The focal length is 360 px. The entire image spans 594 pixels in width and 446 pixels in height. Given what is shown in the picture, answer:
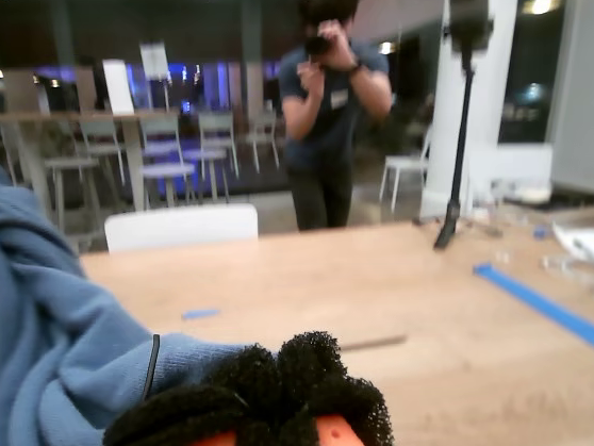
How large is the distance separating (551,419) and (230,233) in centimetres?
76.0

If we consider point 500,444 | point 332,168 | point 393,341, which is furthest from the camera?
point 332,168

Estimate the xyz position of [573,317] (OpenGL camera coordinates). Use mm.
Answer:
(433, -150, -622)

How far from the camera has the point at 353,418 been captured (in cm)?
8.3

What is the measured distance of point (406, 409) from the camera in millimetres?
439

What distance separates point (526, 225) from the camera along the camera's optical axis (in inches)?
41.32

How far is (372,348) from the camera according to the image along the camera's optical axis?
0.54 m

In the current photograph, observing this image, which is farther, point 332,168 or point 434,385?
point 332,168

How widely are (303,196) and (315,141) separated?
0.21 meters

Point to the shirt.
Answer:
[29,332]

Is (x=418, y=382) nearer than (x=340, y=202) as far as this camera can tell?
Yes

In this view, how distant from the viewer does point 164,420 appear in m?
0.08

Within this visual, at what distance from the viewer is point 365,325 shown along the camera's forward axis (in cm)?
59.5

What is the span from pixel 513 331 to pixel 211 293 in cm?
50.5

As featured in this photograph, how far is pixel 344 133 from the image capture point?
1.24 metres

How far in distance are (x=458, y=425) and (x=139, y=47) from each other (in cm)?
345.8

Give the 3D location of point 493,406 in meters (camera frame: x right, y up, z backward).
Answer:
(0.227, -0.213, -0.450)

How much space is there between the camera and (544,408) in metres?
0.45
